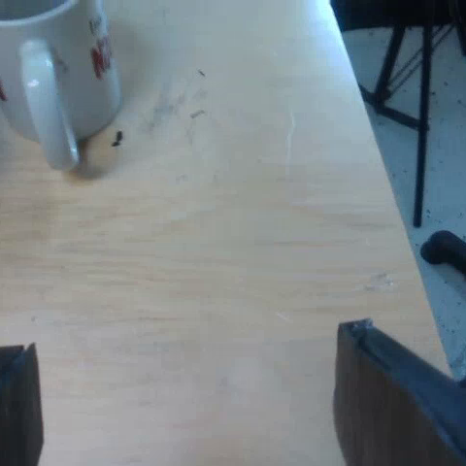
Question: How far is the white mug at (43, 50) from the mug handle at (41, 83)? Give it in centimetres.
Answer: 1.9 centimetres

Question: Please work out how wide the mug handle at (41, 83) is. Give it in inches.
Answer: 0.7 inches

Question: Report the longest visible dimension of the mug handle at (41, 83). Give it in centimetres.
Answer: 7.1 centimetres

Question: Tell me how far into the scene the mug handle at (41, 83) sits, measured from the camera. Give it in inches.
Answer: 12.1 inches

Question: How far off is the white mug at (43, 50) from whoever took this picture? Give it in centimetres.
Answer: 31.2 centimetres

